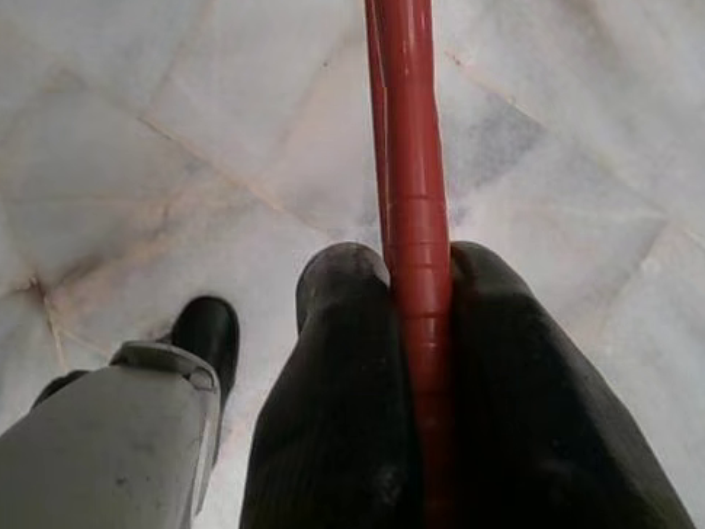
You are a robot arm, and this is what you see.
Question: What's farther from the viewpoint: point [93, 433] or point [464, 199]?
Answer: Point [464, 199].

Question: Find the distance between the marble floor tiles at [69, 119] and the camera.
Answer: 60.4 cm.

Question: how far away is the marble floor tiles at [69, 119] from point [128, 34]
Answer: 11.3 cm.

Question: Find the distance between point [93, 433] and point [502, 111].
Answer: 60.2 cm.

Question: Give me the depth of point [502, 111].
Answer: 67.4 cm.

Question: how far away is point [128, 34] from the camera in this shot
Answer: 61.1 cm.

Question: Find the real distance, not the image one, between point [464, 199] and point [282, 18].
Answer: 28.5 cm.

